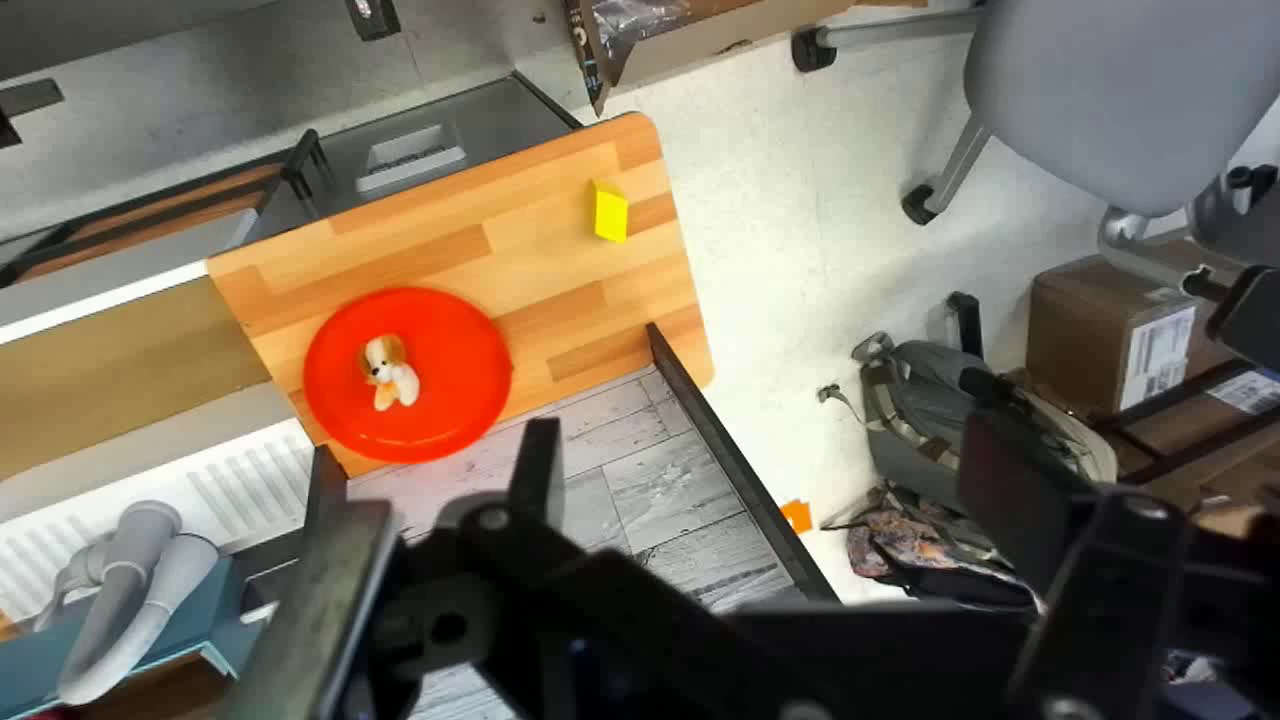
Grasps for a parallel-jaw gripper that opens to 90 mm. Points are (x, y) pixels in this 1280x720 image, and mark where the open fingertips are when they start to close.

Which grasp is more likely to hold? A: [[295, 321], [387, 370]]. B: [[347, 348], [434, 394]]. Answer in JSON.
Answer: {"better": "B", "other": "finger_hits_object"}

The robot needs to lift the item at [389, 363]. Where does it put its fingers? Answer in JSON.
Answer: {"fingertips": [[352, 363], [430, 377]]}

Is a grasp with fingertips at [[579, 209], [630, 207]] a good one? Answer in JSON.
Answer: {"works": true}

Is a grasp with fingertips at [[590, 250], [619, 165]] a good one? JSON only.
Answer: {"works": true}

